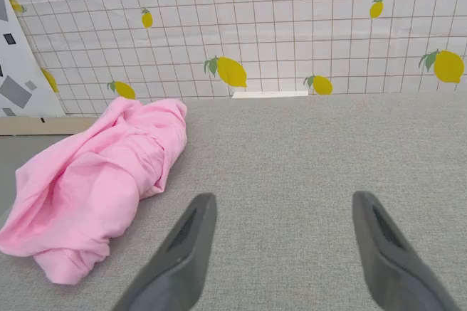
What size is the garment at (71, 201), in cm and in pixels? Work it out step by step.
Physical span ≈ 20.0 cm
Edge pixels: (25, 255), (158, 101)
Apparent span = √((158 − 25)² + (255 − 101)²) = 203 px
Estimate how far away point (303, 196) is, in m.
0.30
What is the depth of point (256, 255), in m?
0.26
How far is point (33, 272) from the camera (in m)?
0.27
